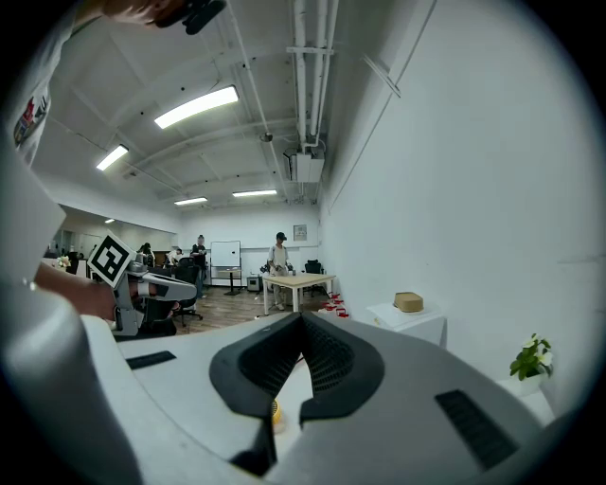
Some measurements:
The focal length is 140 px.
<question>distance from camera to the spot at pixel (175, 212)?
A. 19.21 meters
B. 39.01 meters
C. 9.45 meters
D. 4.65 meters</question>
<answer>D.</answer>
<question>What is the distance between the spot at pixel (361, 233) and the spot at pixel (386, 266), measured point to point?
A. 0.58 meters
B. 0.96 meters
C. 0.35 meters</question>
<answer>A.</answer>
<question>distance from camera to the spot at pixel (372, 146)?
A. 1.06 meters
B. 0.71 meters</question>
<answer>A.</answer>
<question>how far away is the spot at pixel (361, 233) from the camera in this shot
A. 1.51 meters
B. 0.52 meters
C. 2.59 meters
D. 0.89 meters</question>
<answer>A.</answer>
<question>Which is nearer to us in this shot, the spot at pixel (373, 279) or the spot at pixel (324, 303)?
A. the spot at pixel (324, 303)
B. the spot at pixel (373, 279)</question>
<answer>B.</answer>
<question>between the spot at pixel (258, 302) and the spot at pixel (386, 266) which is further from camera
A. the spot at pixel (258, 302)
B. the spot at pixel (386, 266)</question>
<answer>A.</answer>
